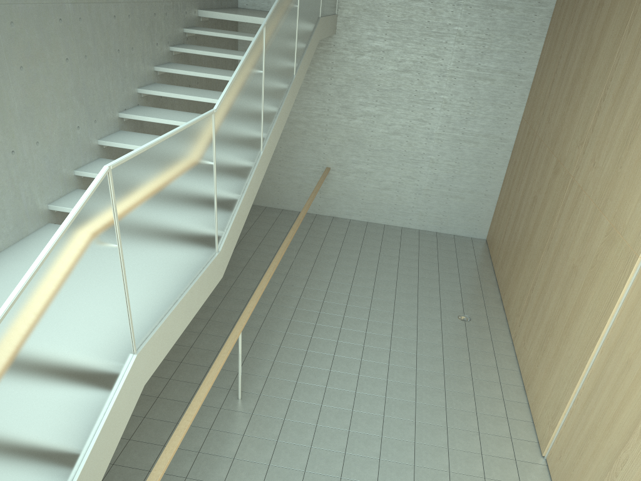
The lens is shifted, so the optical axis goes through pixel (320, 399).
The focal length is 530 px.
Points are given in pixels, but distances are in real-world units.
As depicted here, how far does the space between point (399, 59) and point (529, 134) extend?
240 centimetres

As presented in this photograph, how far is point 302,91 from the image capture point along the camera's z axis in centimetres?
882

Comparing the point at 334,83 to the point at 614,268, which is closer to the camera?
the point at 614,268

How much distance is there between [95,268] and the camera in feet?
8.02

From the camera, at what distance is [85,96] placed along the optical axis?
4.74m

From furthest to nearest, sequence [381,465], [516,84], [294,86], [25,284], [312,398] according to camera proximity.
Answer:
1. [516,84]
2. [294,86]
3. [312,398]
4. [381,465]
5. [25,284]

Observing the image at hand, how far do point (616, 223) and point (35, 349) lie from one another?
174 inches

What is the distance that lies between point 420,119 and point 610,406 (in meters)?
6.72

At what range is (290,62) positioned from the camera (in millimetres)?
5650

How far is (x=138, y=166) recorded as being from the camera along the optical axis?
269cm

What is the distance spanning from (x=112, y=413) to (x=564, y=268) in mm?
4660

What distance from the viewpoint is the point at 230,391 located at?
551cm

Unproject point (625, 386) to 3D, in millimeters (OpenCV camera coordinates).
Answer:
(2206, -99, 3853)

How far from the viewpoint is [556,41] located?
724cm

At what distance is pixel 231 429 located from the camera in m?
5.05

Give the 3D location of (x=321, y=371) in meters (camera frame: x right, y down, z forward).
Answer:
(0.01, -0.31, 5.94)

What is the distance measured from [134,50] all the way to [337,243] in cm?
425

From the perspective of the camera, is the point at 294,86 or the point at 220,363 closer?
the point at 220,363

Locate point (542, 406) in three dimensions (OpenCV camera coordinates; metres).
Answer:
(2.25, 0.06, 5.39)

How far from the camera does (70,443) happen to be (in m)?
2.49

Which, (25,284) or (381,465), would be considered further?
(381,465)

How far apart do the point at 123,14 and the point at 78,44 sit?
92cm

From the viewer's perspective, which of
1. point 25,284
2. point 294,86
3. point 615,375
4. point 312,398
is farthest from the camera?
point 294,86
